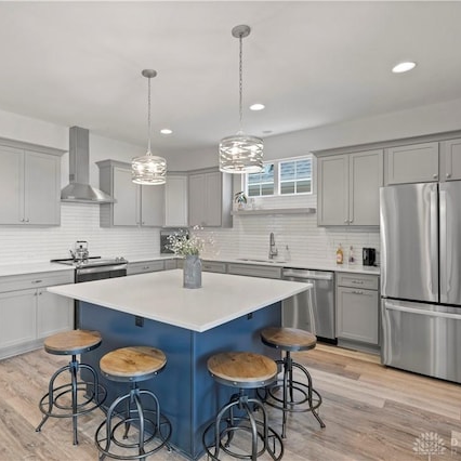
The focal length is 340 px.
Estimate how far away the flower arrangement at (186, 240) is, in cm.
278.3
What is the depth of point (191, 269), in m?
2.797
